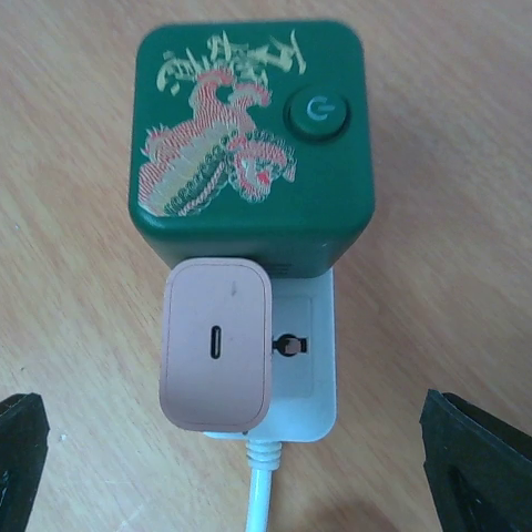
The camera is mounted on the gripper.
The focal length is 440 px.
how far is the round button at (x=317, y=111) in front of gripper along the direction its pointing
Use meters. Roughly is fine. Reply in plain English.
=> Looking down the gripper's axis, the fingertips are behind the round button at (x=317, y=111) by 0.03 meters.
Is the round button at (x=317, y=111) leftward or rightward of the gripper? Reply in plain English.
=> Relative to my fingers, the round button at (x=317, y=111) is on my right.
